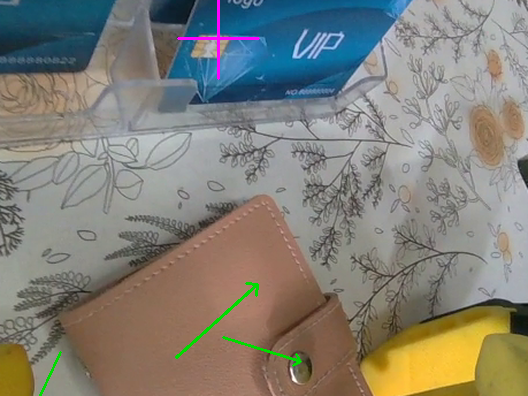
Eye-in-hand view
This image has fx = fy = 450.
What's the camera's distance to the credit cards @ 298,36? 148 mm
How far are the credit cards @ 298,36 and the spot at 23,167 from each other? 94 mm
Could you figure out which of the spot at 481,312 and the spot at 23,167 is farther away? the spot at 481,312
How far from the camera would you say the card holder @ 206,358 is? 127 mm
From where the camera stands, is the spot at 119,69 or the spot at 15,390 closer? the spot at 15,390
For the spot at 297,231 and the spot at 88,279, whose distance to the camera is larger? the spot at 297,231
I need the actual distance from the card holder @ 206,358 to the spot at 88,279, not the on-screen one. 41 mm
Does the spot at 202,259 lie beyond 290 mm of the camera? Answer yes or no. no
